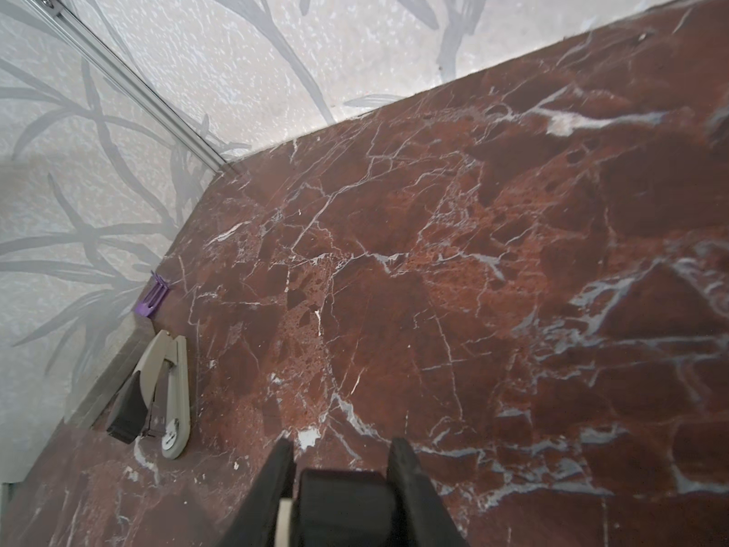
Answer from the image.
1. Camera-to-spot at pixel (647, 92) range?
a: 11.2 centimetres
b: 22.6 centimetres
b
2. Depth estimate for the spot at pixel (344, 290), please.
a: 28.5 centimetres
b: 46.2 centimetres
a
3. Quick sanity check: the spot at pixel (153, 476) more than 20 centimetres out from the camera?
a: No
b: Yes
b
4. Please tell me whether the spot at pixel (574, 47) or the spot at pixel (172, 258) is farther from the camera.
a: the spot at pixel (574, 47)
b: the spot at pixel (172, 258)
b
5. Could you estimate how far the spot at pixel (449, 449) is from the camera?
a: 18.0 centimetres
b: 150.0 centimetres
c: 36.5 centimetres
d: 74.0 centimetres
a
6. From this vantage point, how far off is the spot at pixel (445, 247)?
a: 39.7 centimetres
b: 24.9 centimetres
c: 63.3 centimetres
b
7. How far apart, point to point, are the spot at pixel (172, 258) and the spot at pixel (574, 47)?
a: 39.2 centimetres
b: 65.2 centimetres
b
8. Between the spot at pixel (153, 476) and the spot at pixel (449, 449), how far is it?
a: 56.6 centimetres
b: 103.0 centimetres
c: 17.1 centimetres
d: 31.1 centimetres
d
